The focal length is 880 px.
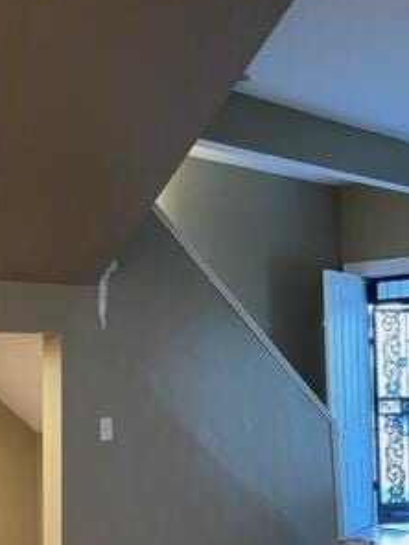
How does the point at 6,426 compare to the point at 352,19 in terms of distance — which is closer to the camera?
the point at 352,19

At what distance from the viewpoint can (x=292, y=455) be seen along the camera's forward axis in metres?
5.21

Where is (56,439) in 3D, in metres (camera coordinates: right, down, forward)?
(-0.68, 0.77, 3.96)

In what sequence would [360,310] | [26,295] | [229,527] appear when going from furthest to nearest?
[360,310], [229,527], [26,295]

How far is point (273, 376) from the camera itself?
5157mm

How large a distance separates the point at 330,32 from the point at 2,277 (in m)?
1.88

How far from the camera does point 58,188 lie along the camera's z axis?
11.4 ft

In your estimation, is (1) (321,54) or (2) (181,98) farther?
(1) (321,54)

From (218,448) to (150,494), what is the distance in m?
0.55

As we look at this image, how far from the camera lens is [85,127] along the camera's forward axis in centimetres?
329

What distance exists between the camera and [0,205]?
3375 millimetres

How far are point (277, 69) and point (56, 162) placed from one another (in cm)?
171

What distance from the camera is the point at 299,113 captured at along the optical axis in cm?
540

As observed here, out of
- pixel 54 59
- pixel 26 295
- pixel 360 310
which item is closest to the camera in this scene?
pixel 54 59

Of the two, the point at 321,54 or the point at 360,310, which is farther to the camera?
the point at 360,310

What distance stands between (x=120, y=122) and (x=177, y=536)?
7.26 ft

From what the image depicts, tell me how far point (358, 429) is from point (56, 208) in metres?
4.49

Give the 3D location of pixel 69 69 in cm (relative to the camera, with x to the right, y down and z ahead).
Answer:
(-47, -69, 303)

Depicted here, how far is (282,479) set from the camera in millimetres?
5123

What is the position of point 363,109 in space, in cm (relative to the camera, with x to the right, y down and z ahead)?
(96, -98, 552)

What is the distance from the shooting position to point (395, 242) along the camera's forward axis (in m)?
7.56

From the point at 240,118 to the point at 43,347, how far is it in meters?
1.74

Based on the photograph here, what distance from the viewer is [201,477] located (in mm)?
4617
